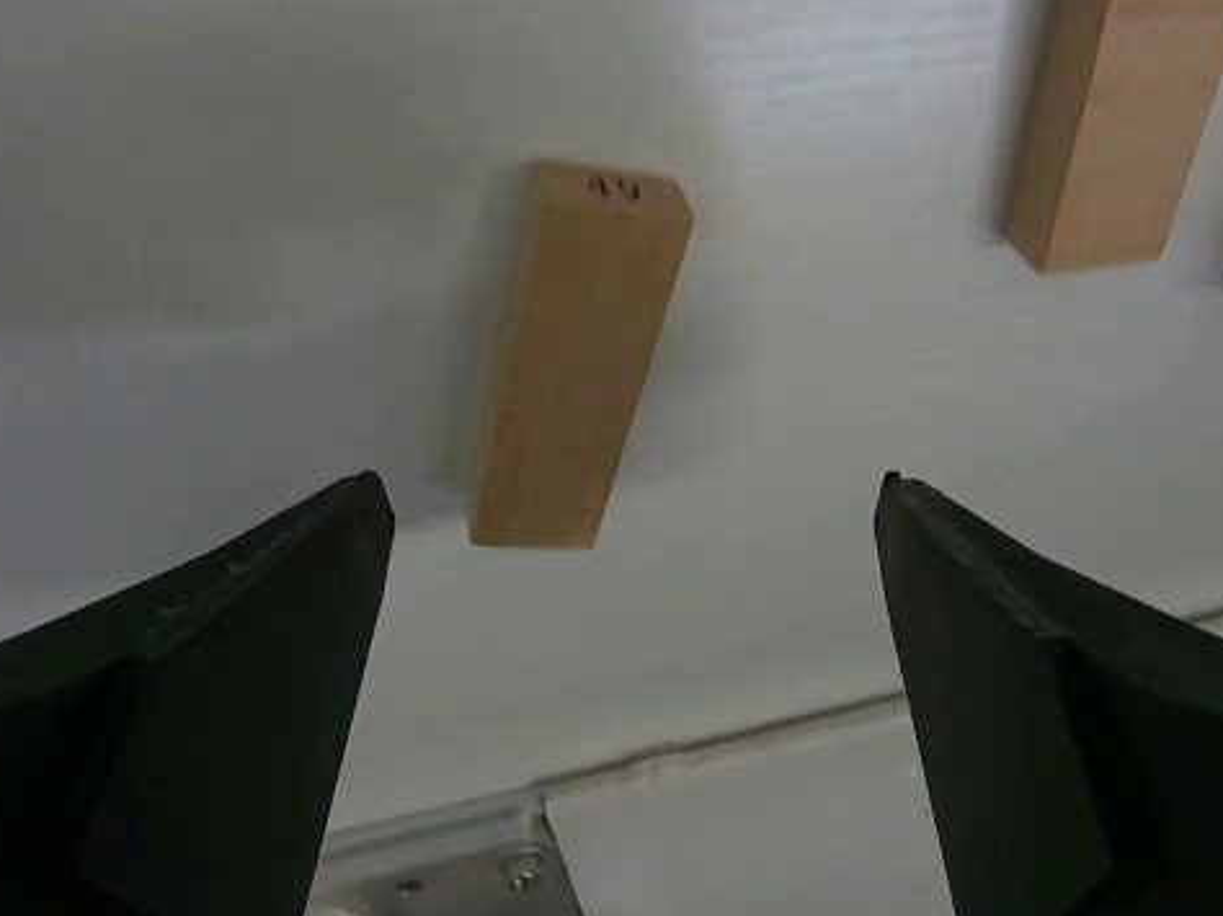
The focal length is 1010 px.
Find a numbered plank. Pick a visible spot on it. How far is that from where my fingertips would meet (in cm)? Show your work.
Where the fingertips would meet: pixel (626, 491), depth ≈ 14.9 cm
Numbered plank: pixel (607, 233), depth ≈ 15.8 cm
Ahead = object depth - fingertip depth = 15.8 - 14.9 = 0.9 cm
Right of the fingertips ≈ -0.3 cm
Down from the fingertips ≈ -3.9 cm
Total distance = √(ahead² + right² + down²) = √(0.9² + (-0.3)² + (-3.9)²) = 4.0 cm
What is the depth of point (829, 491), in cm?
22.5
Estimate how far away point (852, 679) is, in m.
0.273
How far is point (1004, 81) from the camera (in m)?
0.171
